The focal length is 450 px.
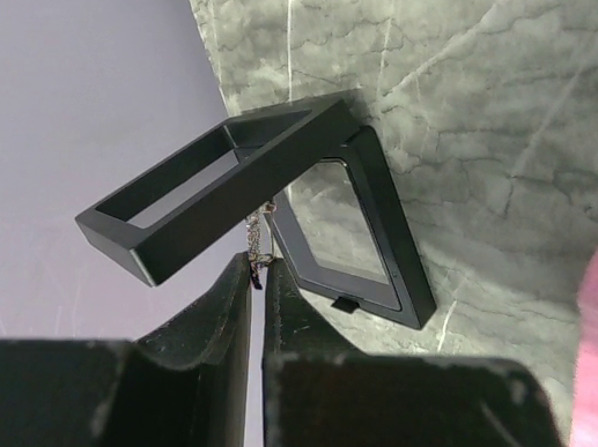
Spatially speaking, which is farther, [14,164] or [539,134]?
[14,164]

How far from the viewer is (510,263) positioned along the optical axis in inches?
4.68

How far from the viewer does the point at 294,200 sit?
0.18m

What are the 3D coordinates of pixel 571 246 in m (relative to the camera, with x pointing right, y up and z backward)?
(0.061, -0.005, -0.103)

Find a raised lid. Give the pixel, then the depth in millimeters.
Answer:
[216, 192], 106 millimeters

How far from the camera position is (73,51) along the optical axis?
6.96 inches

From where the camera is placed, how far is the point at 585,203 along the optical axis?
95 mm

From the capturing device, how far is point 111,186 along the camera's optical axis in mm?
202

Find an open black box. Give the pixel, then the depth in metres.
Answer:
(359, 233), 0.161 metres

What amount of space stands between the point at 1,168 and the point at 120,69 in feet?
0.21

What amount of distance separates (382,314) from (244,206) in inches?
3.32

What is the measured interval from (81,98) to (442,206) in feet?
0.49

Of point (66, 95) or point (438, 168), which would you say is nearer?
point (438, 168)

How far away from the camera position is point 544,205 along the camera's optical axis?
102 millimetres

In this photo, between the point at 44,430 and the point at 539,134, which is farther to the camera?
the point at 539,134

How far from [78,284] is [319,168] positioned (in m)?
0.13

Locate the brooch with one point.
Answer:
(257,244)

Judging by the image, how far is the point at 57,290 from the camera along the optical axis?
20.0 centimetres

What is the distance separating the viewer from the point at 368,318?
19.2cm

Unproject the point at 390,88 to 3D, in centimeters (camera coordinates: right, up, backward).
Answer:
(2.3, 3.5, -11.5)
